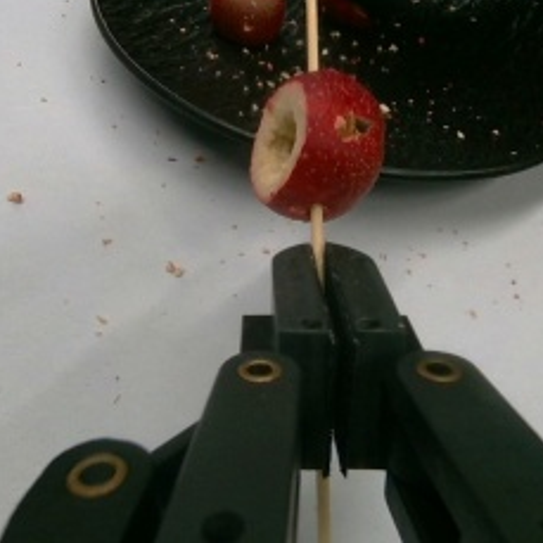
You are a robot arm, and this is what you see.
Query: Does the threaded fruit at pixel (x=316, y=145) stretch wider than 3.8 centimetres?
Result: No
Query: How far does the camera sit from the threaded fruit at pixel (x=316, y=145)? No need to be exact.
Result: 8 centimetres
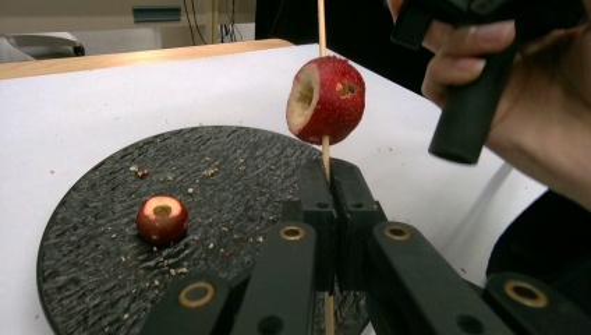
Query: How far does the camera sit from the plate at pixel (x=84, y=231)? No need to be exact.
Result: 17 centimetres
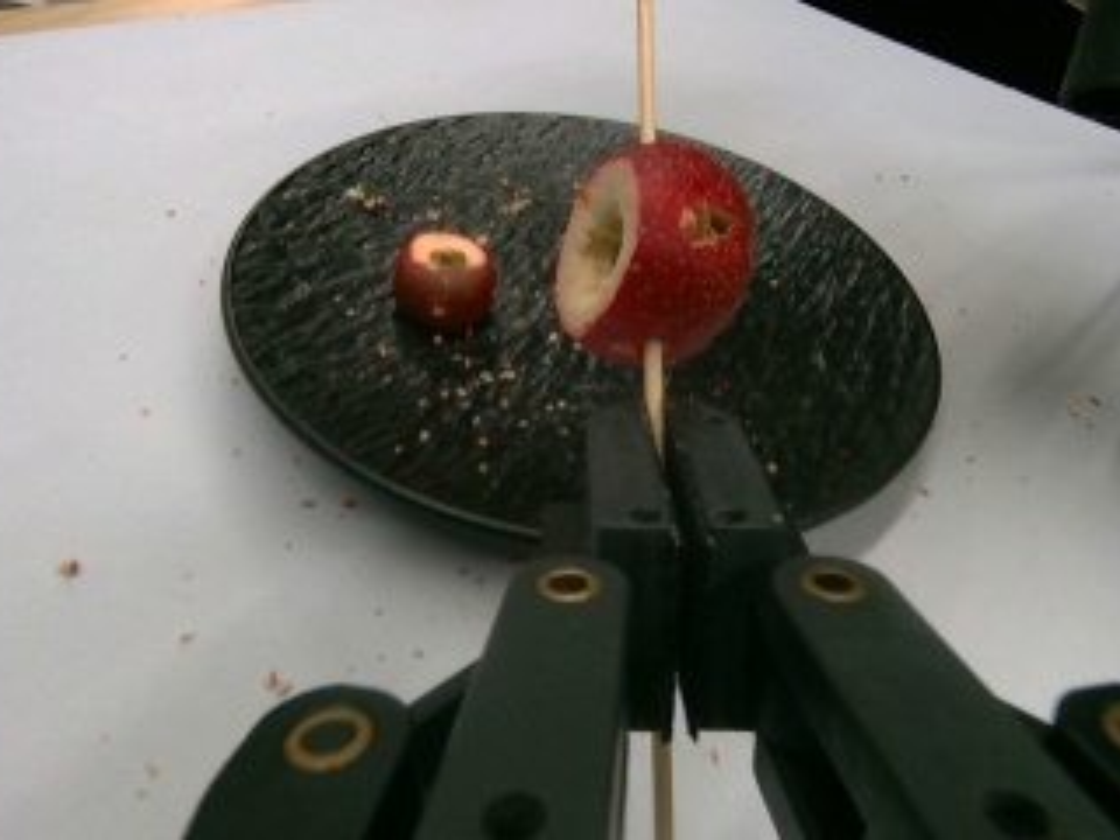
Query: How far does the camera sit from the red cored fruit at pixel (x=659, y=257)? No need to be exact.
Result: 8 centimetres
